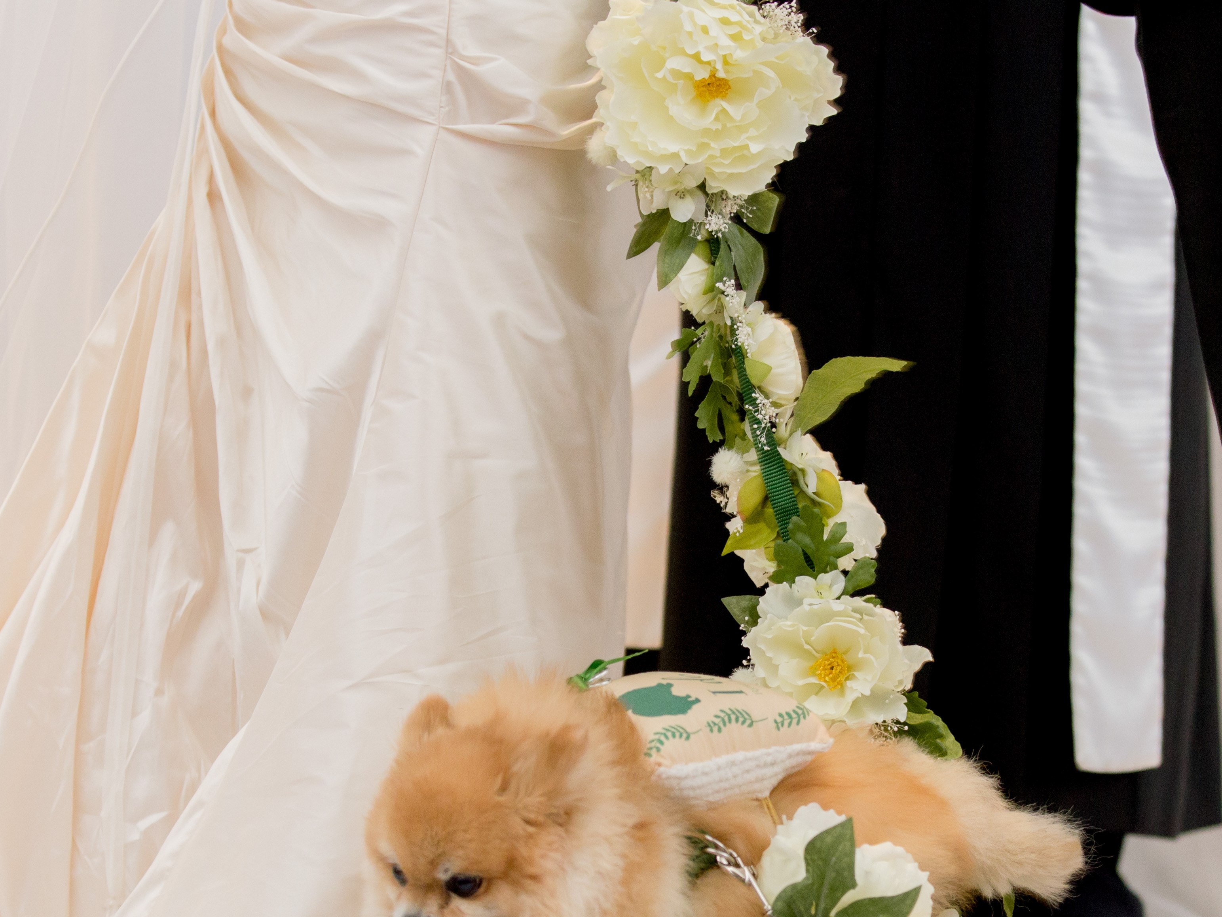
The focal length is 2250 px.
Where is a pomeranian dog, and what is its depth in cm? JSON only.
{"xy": [617, 901], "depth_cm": 129.0}
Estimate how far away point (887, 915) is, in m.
1.293
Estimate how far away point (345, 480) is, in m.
1.493
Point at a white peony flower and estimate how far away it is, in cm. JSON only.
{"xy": [834, 655], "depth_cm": 146.7}
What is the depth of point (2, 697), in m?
1.555
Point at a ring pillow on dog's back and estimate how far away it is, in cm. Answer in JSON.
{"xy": [720, 733], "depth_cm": 134.1}
